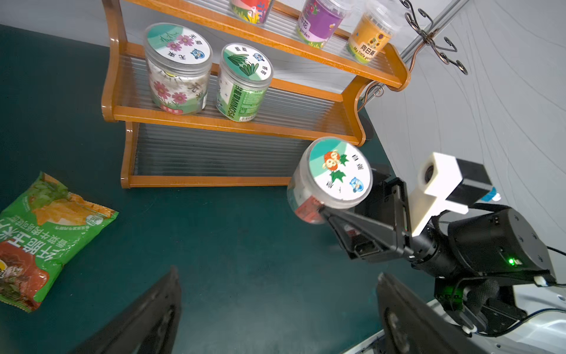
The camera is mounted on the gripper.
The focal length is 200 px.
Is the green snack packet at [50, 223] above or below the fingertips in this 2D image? above
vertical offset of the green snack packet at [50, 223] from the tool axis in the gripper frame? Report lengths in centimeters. 10.2 centimeters down
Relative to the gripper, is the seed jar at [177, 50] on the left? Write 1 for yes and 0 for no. 1
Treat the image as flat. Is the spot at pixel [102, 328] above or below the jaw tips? below
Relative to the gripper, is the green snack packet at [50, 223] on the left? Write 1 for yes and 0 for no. 1
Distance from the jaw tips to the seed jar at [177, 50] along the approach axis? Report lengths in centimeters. 23.2 centimeters
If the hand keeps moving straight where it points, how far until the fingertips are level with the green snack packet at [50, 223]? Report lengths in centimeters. 15.9 centimeters
